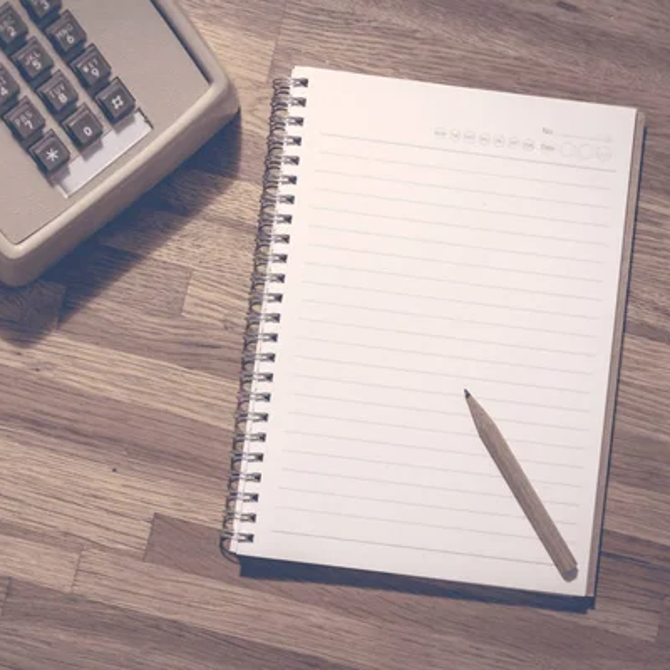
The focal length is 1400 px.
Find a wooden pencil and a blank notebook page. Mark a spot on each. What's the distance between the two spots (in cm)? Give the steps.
Wooden pencil: pixel (523, 489), depth ≈ 59.5 cm
Blank notebook page: pixel (439, 320), depth ≈ 59.8 cm
Difference across the image ≈ 8.0 cm
Depth difference = 59.8 − 59.5 = 0.3 cm
Straight-line distance = √(difference across the image² + depth difference²) = √(8.0² + 0.3²) = 8.0 cm
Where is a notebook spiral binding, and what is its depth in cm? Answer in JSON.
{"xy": [262, 314], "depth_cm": 59.7}
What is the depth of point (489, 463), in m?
0.597
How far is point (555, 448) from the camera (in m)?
0.598
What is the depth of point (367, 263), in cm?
59.9
